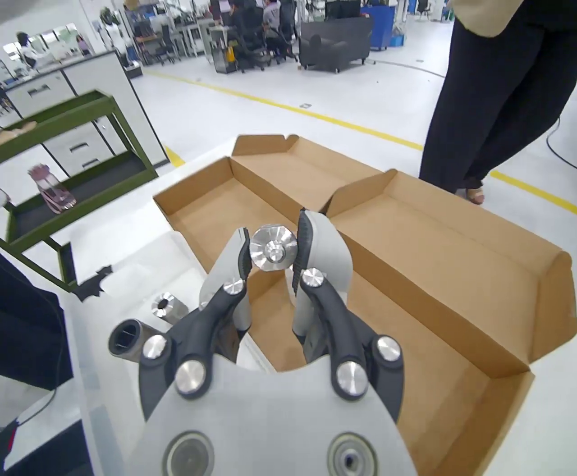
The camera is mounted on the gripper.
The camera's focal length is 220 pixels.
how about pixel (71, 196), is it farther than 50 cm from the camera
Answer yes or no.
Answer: Yes
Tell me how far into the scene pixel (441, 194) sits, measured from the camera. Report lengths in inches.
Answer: Around 16.0 in
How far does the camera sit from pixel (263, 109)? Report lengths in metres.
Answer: Around 2.395 m
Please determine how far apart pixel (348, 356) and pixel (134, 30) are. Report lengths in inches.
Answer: Around 260.1 in
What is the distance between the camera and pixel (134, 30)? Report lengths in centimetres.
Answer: Around 412.4 cm
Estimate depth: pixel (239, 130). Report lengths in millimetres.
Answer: Around 2110 mm
